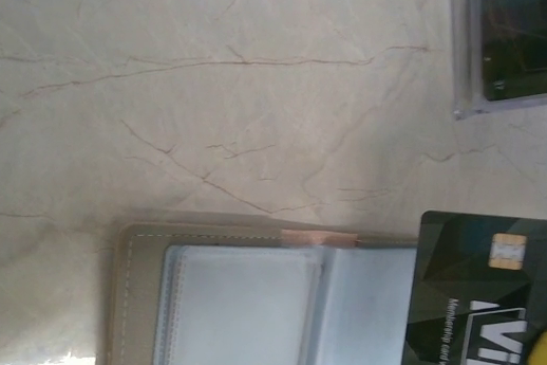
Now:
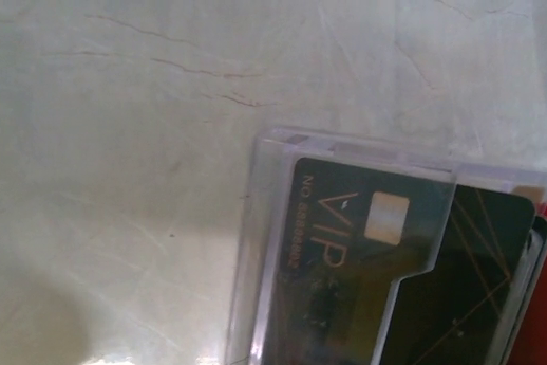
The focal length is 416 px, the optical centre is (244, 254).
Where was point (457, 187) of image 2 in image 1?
out of view
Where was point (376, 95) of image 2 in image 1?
out of view
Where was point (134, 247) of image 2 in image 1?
out of view
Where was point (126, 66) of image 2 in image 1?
out of view
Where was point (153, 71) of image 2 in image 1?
out of view
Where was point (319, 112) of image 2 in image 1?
out of view
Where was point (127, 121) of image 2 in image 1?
out of view
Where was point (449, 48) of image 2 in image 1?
out of view
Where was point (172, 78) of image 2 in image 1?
out of view
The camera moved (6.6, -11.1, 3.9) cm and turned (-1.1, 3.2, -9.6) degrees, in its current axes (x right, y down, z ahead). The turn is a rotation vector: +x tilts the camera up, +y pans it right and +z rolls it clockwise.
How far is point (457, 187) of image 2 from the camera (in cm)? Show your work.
Same point in image 1: out of view, so can't triangulate
Estimated depth ≈ 8.7 cm
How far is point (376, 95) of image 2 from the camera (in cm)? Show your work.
Same point in image 1: out of view, so can't triangulate
Estimated depth ≈ 12.9 cm
